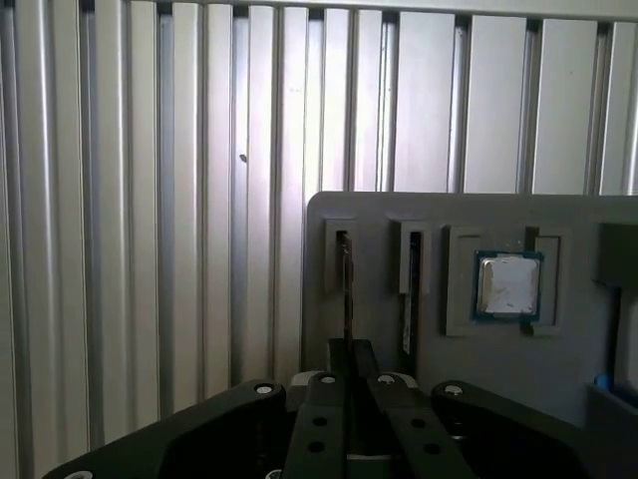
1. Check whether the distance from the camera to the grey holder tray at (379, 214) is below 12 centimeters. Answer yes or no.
no
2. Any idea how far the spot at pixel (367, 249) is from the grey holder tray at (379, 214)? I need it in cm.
2.0
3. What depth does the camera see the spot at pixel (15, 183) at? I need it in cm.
20.9
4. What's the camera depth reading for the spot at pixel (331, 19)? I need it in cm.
20.7
